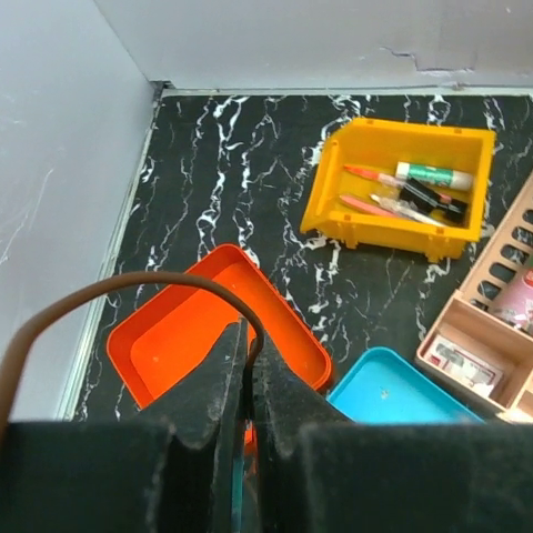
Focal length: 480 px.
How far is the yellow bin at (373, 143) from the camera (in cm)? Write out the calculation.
Real size: about 12.7 cm
Opposite edges: (388, 245), (407, 123)
Size in pixels = sqrt((407 - 388)^2 + (245 - 123)^2) = 123 px
Depth = focal length * real size / size in pixels = 480 * 12.7 / 123 = 49.6 cm
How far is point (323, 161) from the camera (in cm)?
55.9
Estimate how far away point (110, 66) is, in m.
0.625
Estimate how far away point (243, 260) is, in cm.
55.6
